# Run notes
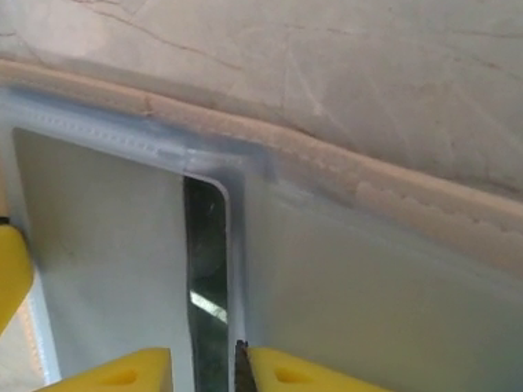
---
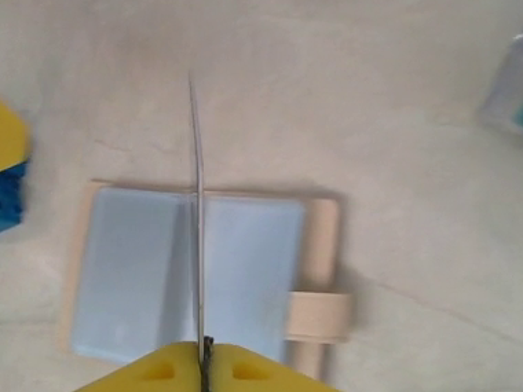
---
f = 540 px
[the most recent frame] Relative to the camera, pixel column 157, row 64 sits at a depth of thirty-three centimetres.
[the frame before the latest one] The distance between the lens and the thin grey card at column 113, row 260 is eleven centimetres.
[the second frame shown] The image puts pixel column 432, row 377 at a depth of twenty-five centimetres.
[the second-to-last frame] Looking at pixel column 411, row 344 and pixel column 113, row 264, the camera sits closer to pixel column 411, row 344.
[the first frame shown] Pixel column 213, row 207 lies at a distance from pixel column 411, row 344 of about four centimetres.
